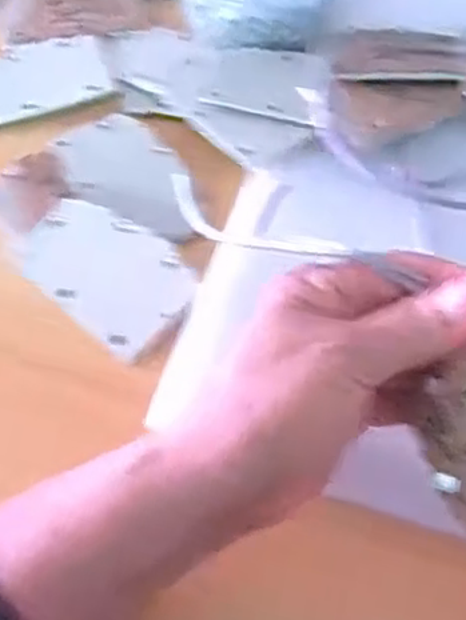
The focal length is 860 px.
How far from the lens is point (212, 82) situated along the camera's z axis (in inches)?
18.21

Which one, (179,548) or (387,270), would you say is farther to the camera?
(387,270)

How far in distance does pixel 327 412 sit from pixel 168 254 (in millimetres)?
142

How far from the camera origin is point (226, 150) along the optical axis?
43.7 cm

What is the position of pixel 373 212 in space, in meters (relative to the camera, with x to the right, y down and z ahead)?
(0.067, -0.047, 0.419)

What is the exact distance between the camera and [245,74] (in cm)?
46.2

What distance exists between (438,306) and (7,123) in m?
0.261

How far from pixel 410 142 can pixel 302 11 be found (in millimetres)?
95

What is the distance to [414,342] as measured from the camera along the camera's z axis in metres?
0.297

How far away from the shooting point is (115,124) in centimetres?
45.2

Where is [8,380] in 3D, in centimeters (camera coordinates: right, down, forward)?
(-17.6, 5.5, 65.8)

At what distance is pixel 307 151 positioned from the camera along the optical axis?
431mm

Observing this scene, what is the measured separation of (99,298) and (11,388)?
0.300 meters

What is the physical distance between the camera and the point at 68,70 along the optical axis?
0.473 metres

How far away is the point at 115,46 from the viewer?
0.488m

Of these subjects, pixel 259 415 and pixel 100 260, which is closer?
pixel 259 415

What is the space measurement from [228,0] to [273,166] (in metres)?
0.099

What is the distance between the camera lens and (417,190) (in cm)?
42.7

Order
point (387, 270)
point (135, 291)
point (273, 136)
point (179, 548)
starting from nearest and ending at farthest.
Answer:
point (179, 548) → point (387, 270) → point (135, 291) → point (273, 136)

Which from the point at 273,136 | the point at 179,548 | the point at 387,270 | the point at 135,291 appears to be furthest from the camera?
the point at 273,136

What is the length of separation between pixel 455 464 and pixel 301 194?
0.167 meters

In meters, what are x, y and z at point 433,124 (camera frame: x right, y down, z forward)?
(0.099, -0.093, 0.439)

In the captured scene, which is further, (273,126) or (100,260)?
(273,126)
